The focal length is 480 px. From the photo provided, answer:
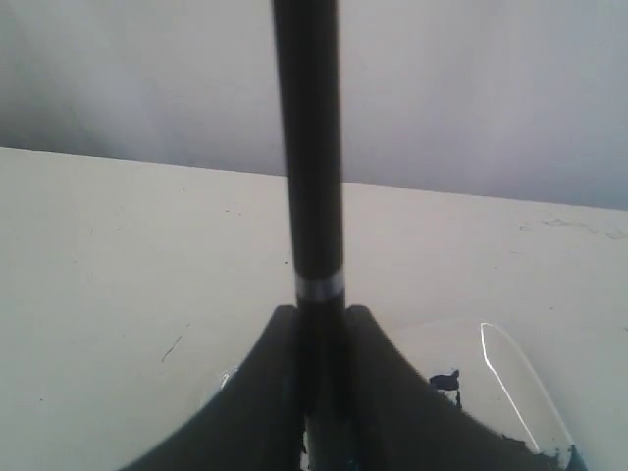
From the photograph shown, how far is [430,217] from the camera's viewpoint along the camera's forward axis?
49.9cm

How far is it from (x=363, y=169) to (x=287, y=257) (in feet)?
0.62

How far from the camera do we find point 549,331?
366 mm

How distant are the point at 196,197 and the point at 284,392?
570 millimetres

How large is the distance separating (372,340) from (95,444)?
36.6cm

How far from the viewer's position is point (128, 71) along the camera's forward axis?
706 mm

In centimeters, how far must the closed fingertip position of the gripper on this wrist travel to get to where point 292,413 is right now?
2.8

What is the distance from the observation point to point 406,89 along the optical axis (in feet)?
1.73

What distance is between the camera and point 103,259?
568 millimetres

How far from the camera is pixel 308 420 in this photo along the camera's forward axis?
0.10 m

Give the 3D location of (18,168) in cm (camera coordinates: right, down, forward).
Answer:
(-50.5, -7.9, 83.6)

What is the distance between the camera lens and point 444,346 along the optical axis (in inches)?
14.48

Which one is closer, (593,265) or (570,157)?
(593,265)

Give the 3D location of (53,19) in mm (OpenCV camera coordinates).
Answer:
(-371, -279, 697)

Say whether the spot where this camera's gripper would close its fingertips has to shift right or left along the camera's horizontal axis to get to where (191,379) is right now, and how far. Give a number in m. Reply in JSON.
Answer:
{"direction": "left", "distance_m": 0.103}

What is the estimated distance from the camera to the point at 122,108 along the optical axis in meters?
0.77

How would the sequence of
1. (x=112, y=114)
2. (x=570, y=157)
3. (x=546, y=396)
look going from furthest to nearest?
(x=112, y=114)
(x=570, y=157)
(x=546, y=396)

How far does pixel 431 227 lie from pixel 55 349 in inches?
15.13

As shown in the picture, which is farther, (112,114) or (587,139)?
(112,114)

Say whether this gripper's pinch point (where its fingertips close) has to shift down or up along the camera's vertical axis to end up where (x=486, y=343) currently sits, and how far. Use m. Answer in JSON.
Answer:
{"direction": "down", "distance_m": 0.061}

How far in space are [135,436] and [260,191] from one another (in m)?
0.32

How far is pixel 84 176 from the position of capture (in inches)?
29.79

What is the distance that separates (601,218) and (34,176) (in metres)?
0.80

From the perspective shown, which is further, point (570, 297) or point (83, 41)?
point (83, 41)

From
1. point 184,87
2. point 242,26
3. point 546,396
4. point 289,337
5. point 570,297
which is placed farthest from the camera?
point 184,87

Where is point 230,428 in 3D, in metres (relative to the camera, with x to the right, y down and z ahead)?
(-0.012, 0.031, 0.071)

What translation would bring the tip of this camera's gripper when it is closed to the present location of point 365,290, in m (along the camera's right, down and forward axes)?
(0.046, 0.036, 0.319)
